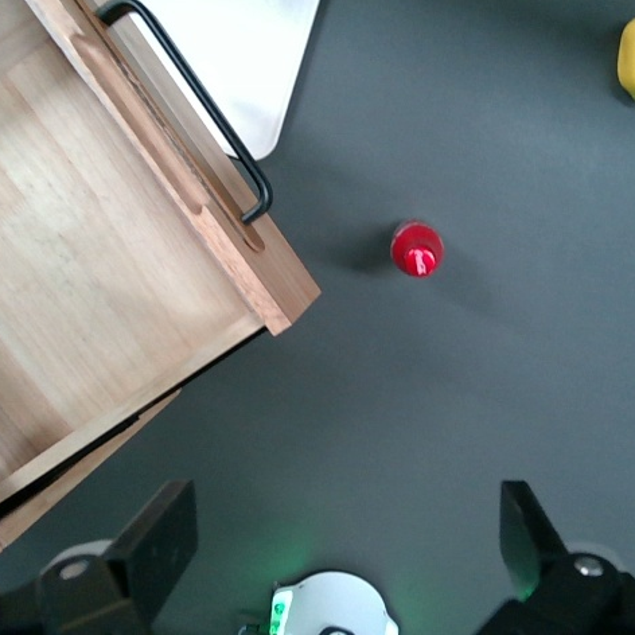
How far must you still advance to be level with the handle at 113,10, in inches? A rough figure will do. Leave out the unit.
8

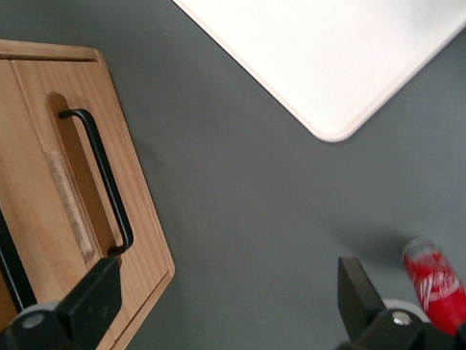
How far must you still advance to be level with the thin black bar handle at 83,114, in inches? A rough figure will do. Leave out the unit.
10

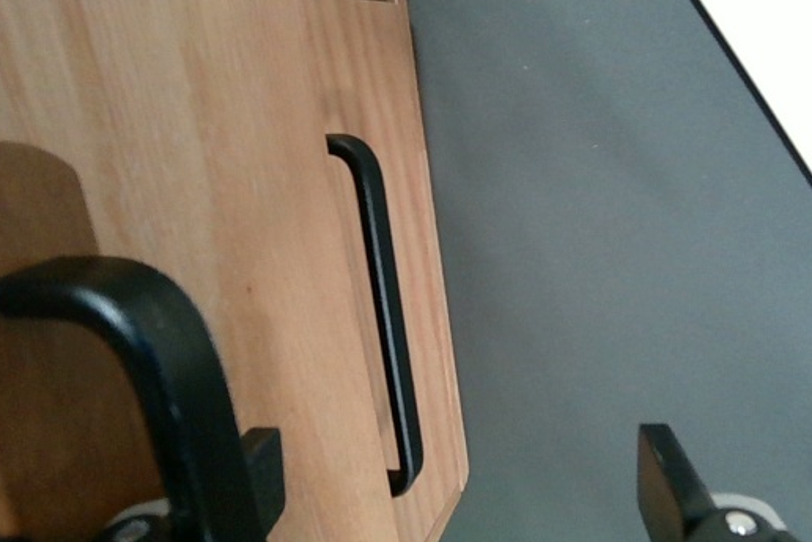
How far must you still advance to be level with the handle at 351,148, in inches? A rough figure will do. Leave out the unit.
4

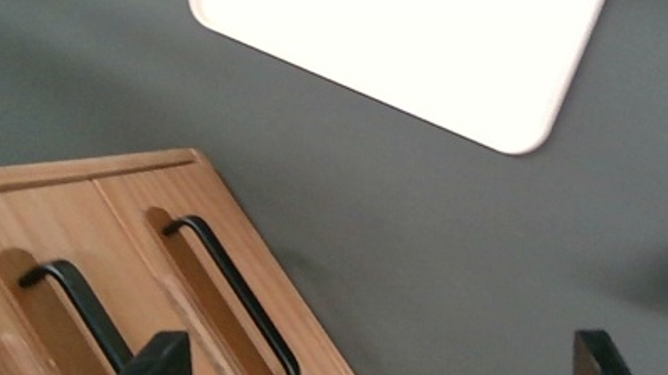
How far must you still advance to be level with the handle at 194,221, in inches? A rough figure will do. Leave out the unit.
14

